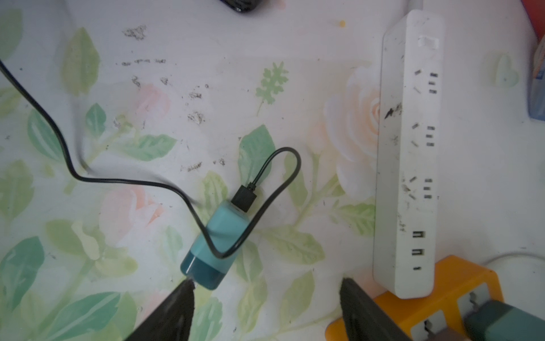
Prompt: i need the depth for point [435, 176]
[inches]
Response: 6.5 in

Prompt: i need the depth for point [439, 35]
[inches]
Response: 6.4 in

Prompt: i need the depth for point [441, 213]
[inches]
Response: 7.8 in

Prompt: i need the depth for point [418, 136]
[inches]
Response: 6.4 in

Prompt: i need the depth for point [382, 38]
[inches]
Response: 7.1 in

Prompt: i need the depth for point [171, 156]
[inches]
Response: 5.9 in

